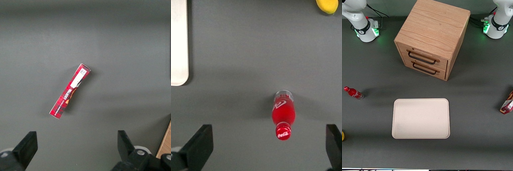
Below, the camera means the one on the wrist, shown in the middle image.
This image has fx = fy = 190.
The coke bottle at (283,114) is on the left or the right of the end effector?
right
how far in front of the tool tip is the coke bottle at (283,114), along the approach
In mm, please. Digits only.
229
